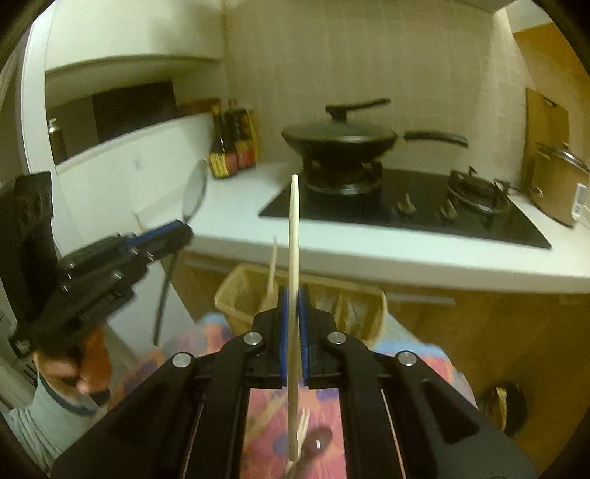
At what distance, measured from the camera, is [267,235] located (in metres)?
0.425

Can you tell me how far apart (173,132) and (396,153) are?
2.612 ft

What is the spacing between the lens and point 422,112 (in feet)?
2.081

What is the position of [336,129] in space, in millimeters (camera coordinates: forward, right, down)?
(486, 101, -263)

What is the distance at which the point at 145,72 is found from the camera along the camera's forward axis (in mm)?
519

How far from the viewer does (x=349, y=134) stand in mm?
451

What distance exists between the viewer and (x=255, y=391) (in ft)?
0.910

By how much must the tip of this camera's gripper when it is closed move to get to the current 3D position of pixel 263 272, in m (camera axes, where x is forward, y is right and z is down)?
(0.154, -0.039, 0.005)

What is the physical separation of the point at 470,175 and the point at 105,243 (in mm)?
811

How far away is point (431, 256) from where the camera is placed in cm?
32.2

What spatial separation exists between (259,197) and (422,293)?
0.454 meters

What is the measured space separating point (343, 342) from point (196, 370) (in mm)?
54

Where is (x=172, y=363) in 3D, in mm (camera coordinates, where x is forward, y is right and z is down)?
(62, -42, 43)

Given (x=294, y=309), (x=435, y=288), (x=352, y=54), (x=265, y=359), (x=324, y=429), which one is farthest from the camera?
(x=352, y=54)

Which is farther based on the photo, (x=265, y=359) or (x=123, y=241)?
(x=123, y=241)

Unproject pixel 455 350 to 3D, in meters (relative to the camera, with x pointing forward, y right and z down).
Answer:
(0.428, 0.423, 0.291)

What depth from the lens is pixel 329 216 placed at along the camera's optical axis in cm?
45.3

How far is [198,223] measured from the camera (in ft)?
1.640

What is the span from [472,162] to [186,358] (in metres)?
1.006

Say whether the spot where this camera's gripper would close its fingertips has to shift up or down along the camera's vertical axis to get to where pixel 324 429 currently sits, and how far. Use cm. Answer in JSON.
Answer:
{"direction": "down", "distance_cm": 21.4}

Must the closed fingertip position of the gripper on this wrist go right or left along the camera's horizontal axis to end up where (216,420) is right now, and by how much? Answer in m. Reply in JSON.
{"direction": "left", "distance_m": 0.022}

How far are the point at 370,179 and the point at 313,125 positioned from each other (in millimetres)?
213

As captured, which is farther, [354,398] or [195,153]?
[195,153]

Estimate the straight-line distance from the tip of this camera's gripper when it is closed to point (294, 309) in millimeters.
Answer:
15

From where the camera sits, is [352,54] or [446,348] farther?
[352,54]

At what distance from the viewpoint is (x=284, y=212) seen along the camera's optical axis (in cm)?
48.5

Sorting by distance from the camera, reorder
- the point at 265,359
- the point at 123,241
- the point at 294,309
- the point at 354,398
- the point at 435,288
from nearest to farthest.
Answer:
the point at 354,398, the point at 265,359, the point at 294,309, the point at 123,241, the point at 435,288
